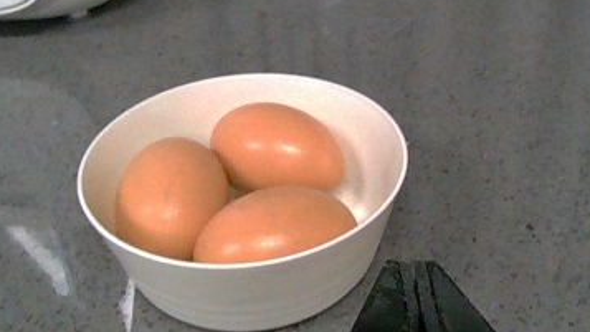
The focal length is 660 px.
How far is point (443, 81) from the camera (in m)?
0.382
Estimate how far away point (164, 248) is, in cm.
22.6
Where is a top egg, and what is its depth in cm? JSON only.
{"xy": [271, 144], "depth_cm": 25.7}
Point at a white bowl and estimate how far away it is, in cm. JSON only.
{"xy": [265, 296], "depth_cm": 20.6}
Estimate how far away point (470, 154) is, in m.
0.320
